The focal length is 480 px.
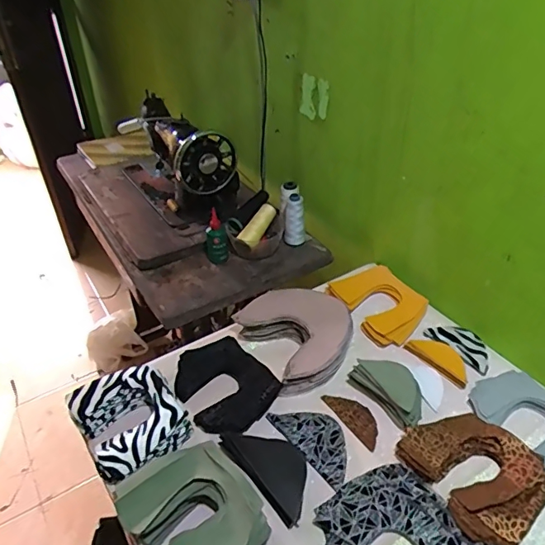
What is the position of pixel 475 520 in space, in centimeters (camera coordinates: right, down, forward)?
(23.5, 28.7, 56.2)

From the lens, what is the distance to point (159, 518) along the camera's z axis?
0.566 metres

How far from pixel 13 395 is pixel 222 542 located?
131.6 centimetres

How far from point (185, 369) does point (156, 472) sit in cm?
18.8

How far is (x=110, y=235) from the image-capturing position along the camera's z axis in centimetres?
113.8

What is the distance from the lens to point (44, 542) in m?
1.270

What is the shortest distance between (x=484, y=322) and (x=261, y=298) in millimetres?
369

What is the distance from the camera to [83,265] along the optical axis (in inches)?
90.46

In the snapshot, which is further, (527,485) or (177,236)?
(177,236)

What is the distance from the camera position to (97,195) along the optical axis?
1193 mm

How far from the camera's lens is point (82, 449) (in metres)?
1.473

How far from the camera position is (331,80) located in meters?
0.917

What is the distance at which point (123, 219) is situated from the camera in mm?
1129

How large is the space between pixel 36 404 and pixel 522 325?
1.501 m

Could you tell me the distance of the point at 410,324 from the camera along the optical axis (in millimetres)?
831

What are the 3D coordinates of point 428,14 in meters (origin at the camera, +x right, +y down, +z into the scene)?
(0.221, -0.364, 0.685)

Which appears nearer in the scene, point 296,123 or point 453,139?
point 453,139

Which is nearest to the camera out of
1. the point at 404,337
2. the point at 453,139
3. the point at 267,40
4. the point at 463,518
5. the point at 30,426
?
the point at 463,518

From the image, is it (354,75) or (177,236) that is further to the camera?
(177,236)

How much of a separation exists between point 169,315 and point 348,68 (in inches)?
21.99

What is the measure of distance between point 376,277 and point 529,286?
0.279 meters

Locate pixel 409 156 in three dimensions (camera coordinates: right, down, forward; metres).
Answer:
(0.226, -0.191, 0.799)

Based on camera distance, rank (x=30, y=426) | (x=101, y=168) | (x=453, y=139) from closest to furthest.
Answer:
1. (x=453, y=139)
2. (x=101, y=168)
3. (x=30, y=426)
